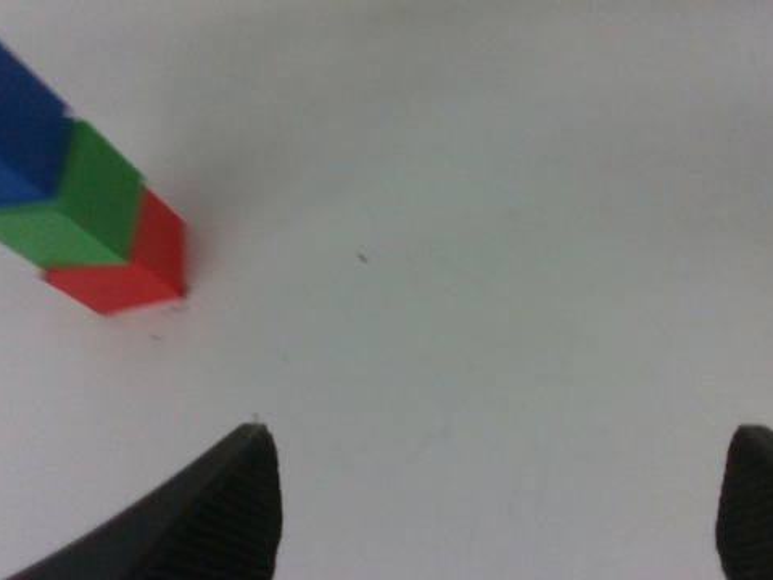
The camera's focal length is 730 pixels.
The left-right offset of the green cube near [68, 231] with respect to the end effector is 0.184 m left.
Seen from the wrist camera, the blue cube near [4, 123] sits off the gripper axis vertically, at 0.031 m up.
The axial distance from the jaws to the green cube near [68, 231] is 0.219 m.
The left-right offset of the blue cube near [4, 123] with respect to the end effector is 0.190 m left.
Along the gripper's pointing direction, the blue cube near [4, 123] lies ahead of the fingertips by 0.198 m.
